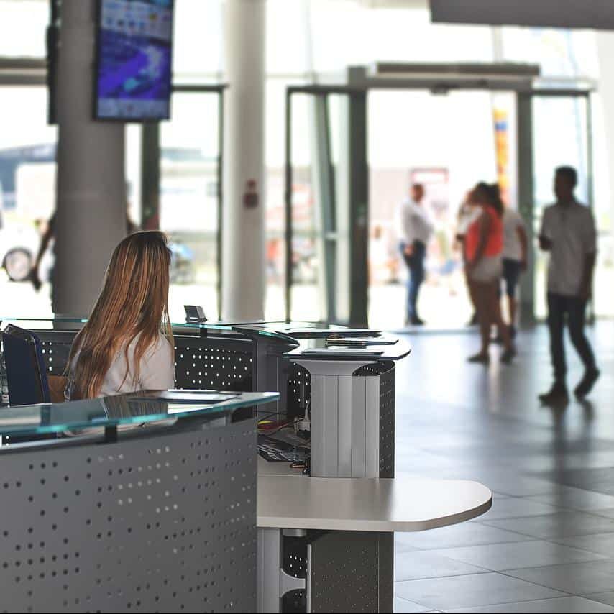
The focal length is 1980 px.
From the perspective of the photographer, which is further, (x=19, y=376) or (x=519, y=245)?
(x=519, y=245)

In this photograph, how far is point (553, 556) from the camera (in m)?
8.08

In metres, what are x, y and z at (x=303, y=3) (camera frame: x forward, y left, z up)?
(26.75, 0.05, 4.10)

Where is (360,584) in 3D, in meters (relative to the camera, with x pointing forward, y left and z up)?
(6.06, -0.16, -0.85)

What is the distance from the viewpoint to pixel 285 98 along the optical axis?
2532 centimetres

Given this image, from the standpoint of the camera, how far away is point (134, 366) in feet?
20.5

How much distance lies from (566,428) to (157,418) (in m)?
9.10

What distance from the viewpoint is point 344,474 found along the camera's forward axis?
6003mm

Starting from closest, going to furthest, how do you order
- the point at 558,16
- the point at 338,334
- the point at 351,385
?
1. the point at 351,385
2. the point at 338,334
3. the point at 558,16

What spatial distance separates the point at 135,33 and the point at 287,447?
7435 mm

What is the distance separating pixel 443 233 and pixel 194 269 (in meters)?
5.59

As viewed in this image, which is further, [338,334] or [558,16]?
[558,16]

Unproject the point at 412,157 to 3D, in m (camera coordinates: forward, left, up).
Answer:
(28.75, -1.53, 2.17)

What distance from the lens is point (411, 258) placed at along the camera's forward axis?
84.6 feet

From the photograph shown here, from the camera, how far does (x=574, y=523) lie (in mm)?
9008

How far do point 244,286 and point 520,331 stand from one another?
12.4 ft

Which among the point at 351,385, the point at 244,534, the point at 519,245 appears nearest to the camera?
the point at 244,534

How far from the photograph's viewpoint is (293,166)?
84.0ft

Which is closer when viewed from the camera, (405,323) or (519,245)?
(519,245)

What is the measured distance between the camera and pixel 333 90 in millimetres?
25533

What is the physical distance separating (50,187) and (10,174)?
1.93ft

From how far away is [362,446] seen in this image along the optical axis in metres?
6.00

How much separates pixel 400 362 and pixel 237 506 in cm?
1494
